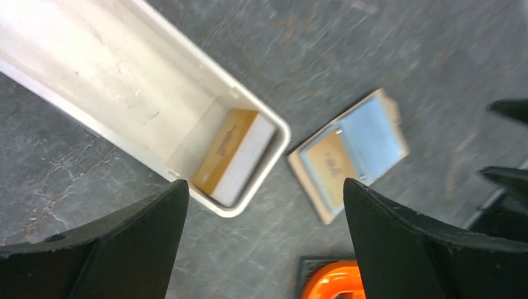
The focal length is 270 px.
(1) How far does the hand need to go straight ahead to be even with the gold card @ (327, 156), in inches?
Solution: I'd say 4.6 inches.
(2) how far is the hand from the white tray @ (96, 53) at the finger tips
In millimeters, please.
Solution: The gap is 198 millimeters.
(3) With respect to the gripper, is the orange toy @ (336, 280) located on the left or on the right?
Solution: I'm going with right.
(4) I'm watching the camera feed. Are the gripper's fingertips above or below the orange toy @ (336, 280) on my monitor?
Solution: The gripper's fingertips appear above the orange toy @ (336, 280) in the camera image.
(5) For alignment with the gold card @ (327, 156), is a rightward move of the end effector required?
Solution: Yep
